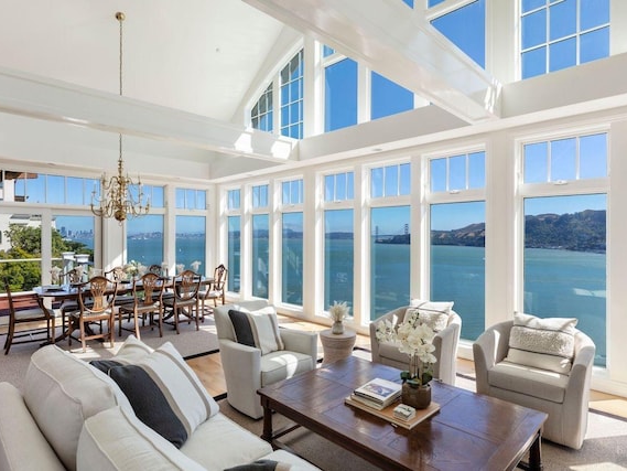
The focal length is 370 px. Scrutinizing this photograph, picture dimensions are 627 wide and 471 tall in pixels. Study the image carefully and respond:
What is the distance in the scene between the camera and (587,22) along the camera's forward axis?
3833 mm

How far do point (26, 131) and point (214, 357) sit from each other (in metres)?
4.93

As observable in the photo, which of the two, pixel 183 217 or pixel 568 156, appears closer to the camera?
pixel 568 156

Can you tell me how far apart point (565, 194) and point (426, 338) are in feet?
9.73

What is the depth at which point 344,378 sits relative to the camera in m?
2.92

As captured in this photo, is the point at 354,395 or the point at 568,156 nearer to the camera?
the point at 354,395

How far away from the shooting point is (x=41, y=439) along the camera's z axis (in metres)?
1.39

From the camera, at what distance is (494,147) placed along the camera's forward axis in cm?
456

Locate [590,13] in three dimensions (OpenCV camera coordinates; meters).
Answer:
(2.85, -2.29, 3.82)

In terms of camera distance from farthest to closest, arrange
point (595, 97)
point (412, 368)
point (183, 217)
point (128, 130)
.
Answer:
point (183, 217)
point (128, 130)
point (595, 97)
point (412, 368)

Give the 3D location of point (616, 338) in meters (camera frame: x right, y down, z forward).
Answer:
(3.10, 1.05, 3.79)

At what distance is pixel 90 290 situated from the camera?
5.22 m

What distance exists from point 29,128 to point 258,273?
4892 mm

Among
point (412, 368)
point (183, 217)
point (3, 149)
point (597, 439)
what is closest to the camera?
point (412, 368)

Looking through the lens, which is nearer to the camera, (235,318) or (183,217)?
(235,318)

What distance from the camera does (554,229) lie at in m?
4.29

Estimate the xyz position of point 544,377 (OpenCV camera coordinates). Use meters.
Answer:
(1.83, 1.12, 2.92)

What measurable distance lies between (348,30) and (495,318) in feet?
12.6

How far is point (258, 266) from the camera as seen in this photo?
834cm

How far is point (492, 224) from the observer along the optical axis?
4.60m

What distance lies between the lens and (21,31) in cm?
502

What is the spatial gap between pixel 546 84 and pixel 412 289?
2.97 metres

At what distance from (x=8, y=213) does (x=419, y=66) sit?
23.9 ft
